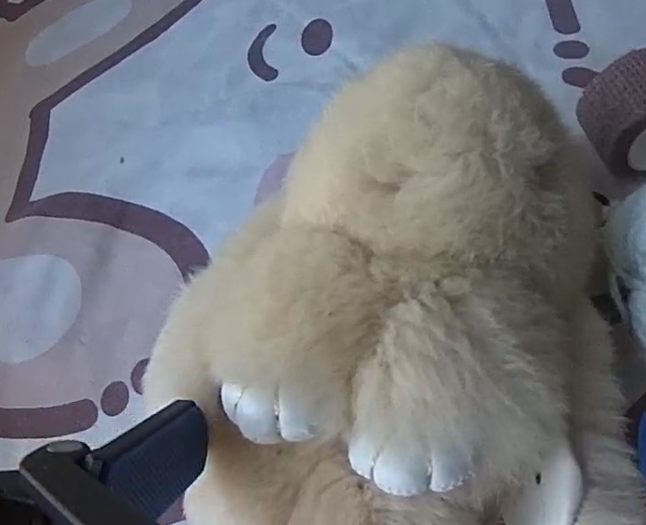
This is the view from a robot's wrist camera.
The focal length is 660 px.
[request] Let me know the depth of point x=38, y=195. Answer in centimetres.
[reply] approx. 27.3 centimetres
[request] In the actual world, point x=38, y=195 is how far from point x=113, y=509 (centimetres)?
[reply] approx. 22.4 centimetres
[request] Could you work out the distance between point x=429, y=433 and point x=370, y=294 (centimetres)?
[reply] approx. 3.1 centimetres
